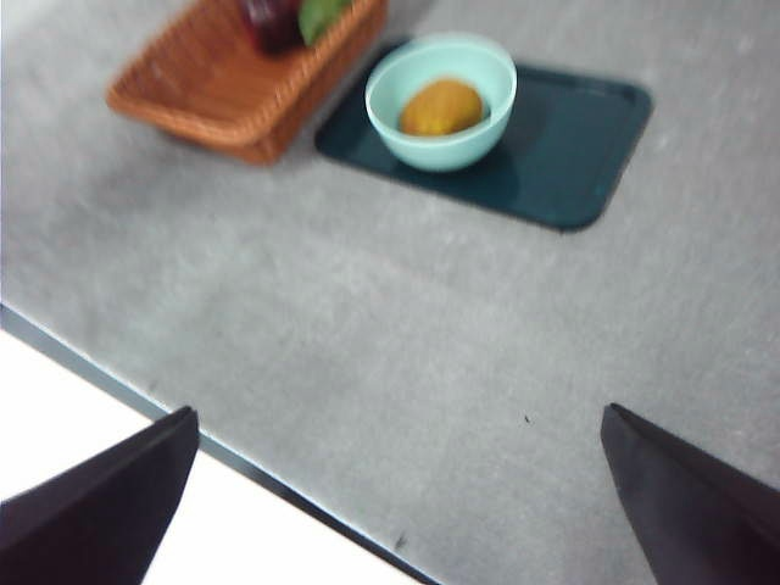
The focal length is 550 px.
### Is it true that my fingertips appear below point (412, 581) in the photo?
No.

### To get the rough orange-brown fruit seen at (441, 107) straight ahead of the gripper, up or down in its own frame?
It's up.

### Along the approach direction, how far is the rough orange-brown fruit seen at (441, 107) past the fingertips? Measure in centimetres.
Still 35.8 cm.

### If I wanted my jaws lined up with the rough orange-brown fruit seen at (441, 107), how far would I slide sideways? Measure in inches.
Close to 1.3 in right.

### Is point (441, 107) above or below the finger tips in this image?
Point (441, 107) appears above the finger tips in the image.

